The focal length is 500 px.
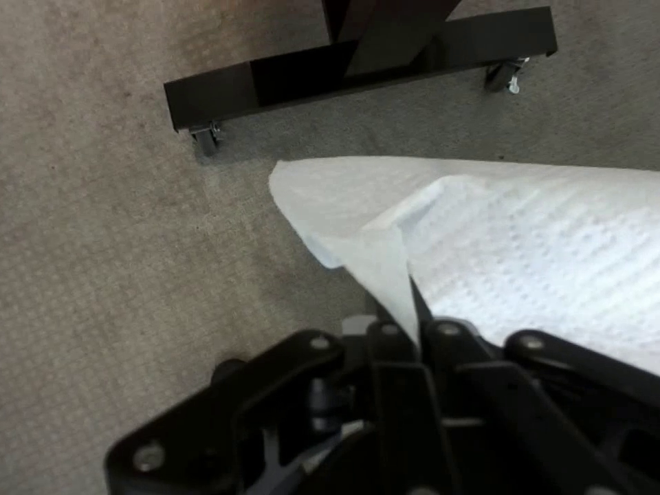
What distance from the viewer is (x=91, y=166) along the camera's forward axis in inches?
33.18

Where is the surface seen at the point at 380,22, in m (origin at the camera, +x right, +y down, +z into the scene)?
(0.055, -0.248, 0.561)

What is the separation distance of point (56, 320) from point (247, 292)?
0.33 metres

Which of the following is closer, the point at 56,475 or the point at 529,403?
the point at 529,403

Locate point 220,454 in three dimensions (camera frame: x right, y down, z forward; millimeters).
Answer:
(-19, 36, 86)

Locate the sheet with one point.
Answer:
(559, 268)

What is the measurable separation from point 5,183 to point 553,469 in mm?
958

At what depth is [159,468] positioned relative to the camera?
3.19 inches

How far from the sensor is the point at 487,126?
0.94 metres

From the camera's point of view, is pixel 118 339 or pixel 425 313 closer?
pixel 425 313

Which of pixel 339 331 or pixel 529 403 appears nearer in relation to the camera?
pixel 529 403

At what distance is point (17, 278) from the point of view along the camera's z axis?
83.7cm

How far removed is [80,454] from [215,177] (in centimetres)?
54.4

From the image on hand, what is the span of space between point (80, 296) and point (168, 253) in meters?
0.17

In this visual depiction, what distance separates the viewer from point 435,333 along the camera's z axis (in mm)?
128

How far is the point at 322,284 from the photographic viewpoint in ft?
2.98

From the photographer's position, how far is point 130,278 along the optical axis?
0.86 meters

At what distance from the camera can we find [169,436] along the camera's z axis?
0.09m
